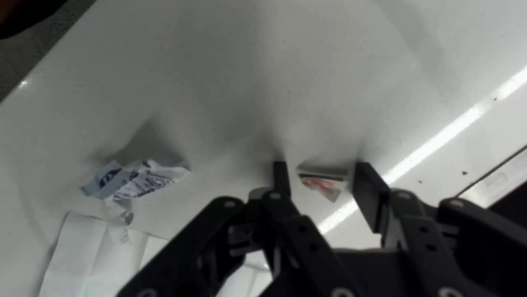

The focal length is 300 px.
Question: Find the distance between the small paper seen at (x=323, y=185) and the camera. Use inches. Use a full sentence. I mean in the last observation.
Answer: Along the camera's viewing axis, the small paper seen at (x=323, y=185) is 7 in out.

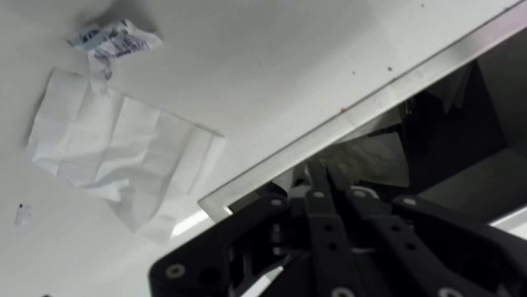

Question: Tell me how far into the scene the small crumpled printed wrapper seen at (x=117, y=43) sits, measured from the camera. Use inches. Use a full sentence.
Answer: The small crumpled printed wrapper seen at (x=117, y=43) has a depth from the camera of 7 in.

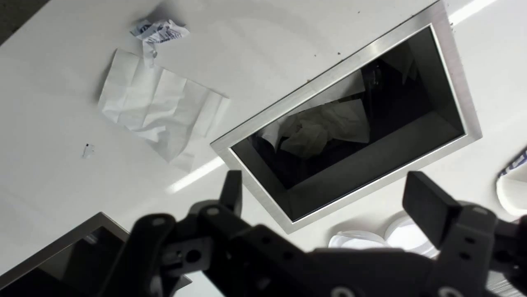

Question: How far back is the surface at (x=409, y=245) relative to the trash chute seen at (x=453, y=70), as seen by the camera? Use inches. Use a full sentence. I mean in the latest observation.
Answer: The distance from the camera to the surface at (x=409, y=245) exceeds that to the trash chute seen at (x=453, y=70) by 6 in.

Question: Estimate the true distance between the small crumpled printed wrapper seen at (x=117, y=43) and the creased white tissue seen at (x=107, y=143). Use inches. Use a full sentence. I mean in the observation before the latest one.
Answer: The segment joining the small crumpled printed wrapper seen at (x=117, y=43) and the creased white tissue seen at (x=107, y=143) has a length of 3 in.

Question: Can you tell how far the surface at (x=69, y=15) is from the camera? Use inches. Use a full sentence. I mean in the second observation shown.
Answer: Looking through the camera, the surface at (x=69, y=15) is about 8 in away.

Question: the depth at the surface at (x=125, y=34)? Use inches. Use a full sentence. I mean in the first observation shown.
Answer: The distance between the lens and the surface at (x=125, y=34) is 6 in.

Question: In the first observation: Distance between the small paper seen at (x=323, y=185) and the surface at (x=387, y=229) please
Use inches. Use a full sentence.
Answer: The real-world distance between the small paper seen at (x=323, y=185) and the surface at (x=387, y=229) is approximately 2 in.

